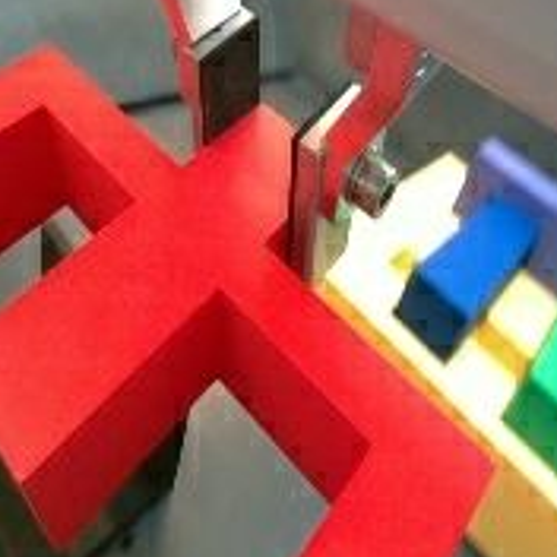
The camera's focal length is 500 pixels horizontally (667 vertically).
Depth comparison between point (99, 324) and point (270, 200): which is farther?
Point (270, 200)
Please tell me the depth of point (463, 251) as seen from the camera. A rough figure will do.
31 cm
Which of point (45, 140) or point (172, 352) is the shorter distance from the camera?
Point (172, 352)
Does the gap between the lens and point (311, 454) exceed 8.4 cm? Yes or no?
Yes
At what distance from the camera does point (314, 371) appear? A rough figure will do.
11 cm
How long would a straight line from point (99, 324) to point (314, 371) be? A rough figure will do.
5 cm
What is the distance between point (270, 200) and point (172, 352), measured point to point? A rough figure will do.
4 cm
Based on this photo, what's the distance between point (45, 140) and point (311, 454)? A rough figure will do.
11 cm
